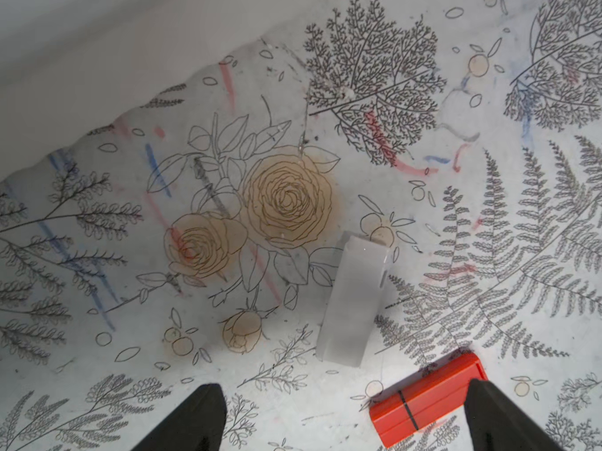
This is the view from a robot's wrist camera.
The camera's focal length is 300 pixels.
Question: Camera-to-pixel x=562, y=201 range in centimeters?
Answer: About 11.9 cm from the camera.

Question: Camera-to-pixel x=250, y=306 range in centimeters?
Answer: About 13.0 cm from the camera.

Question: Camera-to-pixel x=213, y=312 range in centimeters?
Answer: About 13.1 cm from the camera.

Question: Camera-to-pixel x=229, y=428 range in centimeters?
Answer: About 13.8 cm from the camera.

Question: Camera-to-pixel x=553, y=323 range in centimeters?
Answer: About 12.7 cm from the camera.

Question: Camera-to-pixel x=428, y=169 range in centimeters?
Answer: About 12.0 cm from the camera.

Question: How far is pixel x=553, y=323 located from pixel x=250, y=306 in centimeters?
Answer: Straight line: 13.9 cm.

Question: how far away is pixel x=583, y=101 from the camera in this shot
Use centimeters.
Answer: I'd say 11.4 cm.

